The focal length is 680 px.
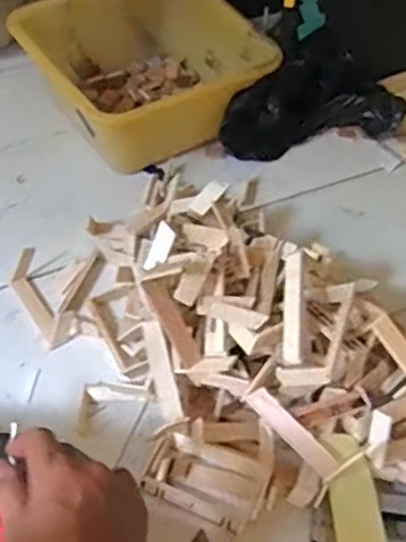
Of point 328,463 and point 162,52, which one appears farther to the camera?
point 162,52

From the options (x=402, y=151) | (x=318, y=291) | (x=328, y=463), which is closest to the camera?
(x=328, y=463)

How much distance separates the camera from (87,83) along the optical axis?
95.3cm

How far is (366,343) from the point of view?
0.637 meters

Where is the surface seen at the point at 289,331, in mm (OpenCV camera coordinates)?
(77, 54, 603)

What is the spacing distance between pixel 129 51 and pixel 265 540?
696 mm

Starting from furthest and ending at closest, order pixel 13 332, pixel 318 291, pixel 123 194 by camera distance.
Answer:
pixel 123 194, pixel 13 332, pixel 318 291

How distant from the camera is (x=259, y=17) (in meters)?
1.087

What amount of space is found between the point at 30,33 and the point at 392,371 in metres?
0.620

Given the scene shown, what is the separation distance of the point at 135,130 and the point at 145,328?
275 millimetres

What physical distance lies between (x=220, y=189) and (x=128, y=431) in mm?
260

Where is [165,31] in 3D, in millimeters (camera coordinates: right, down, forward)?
(-53, -337, 979)

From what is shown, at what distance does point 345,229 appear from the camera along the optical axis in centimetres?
84.3

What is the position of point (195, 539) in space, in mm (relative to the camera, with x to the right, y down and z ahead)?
(-7, 238, 598)

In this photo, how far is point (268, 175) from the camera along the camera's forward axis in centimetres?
89.2

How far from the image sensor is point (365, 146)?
928 millimetres

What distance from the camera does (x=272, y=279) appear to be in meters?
0.663

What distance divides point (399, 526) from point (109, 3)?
0.745 metres

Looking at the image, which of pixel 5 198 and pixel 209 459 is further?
pixel 5 198

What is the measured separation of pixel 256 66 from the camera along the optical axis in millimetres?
843

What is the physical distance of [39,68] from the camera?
0.945 meters

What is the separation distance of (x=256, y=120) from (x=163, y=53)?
20.4 cm

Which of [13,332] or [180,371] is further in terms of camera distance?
[13,332]
